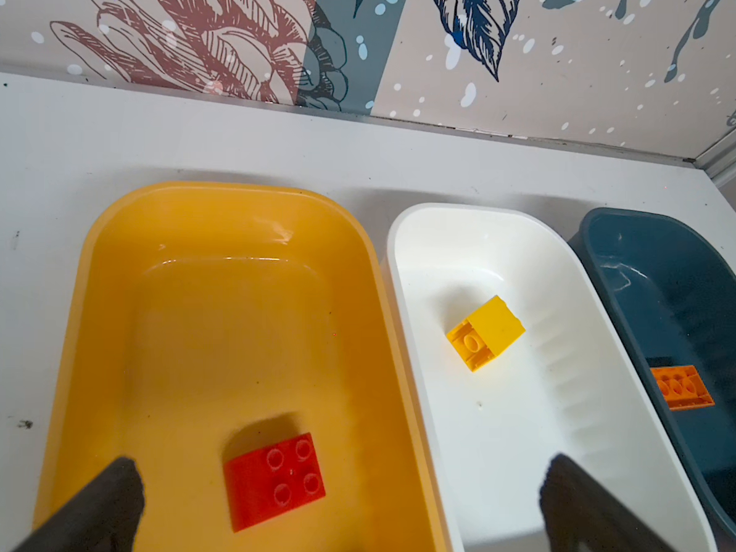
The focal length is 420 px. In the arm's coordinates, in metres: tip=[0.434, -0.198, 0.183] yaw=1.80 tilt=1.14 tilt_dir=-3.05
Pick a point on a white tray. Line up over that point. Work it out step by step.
White tray: at (557, 398)
Going straight down, the gripper lands at: (248, 530)
Error right in the picture ≈ 0.222 m
Error up in the picture ≈ 0.084 m
Picture right, in the arm's axes = (cos(yaw), sin(yaw)) = (cos(1.80), sin(1.80)) = (-0.227, 0.974)
Picture up, in the arm's axes = (-sin(yaw), cos(yaw)) = (-0.974, -0.227)
Move = error right × picture right + error up × picture up = 0.222 × (-0.227, 0.974) + 0.084 × (-0.974, -0.227) = (-0.132, 0.197) m
Goal = tip + move = (0.434, -0.198) + (-0.132, 0.197) = (0.302, -0.001) m
Distance to move = √((-0.132)² + 0.197²) = 0.237 m
Lined up to begin with (within 0.02 m)? 0.237 ≥ 0.02, so no
